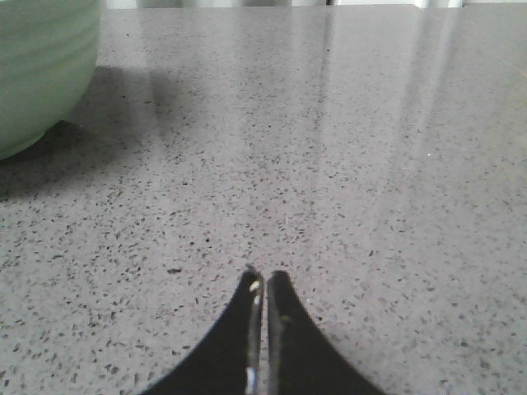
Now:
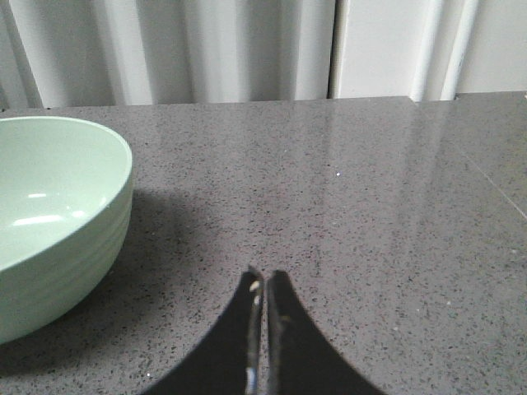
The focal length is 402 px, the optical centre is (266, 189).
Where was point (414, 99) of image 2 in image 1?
[420, 6]
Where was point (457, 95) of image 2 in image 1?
[465, 3]
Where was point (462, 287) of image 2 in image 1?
[477, 139]
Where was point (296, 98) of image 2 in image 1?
[292, 4]
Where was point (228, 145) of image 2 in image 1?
[218, 36]
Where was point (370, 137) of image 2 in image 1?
[374, 32]
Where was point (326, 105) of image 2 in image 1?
[325, 11]
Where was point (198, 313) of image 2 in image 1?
[178, 160]
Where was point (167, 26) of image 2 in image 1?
out of view
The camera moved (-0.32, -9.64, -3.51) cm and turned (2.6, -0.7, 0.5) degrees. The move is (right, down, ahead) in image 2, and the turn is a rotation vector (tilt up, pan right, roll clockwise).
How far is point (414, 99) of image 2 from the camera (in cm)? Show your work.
Match in image 1: (420, 6)
Lens distortion: small
With the camera's turn undone = (420, 6) rotated by (-2.6, 0.7, -0.5) degrees = (421, 25)
Disparity in y = 25 - 99 = -74 px
Pixels from centre = 25 - 189 = -164 px
Depth = (focal length * move down - pixels from centre * move ahead) / disparity = (402 * (-9.64) - (-164) * (-3.51)) / (-74) = (-3875.28 - 575.64) / (-74) = -4450.92 / (-74) = 60.1 cm
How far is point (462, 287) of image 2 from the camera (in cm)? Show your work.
Match in image 1: (477, 139)
Lens distortion: small
With the camera's turn undone = (477, 139) rotated by (-2.6, 0.7, -0.5) degrees = (482, 155)
Disparity in y = 155 - 287 = -132 px
Pixels from centre = 155 - 189 = -34 px
Depth = (focal length * move down - pixels from centre * move ahead) / disparity = (402 * (-9.64) - (-34) * (-3.51)) / (-132) = (-3875.28 - 119.34) / (-132) = -3994.62 / (-132) = 30.3 cm
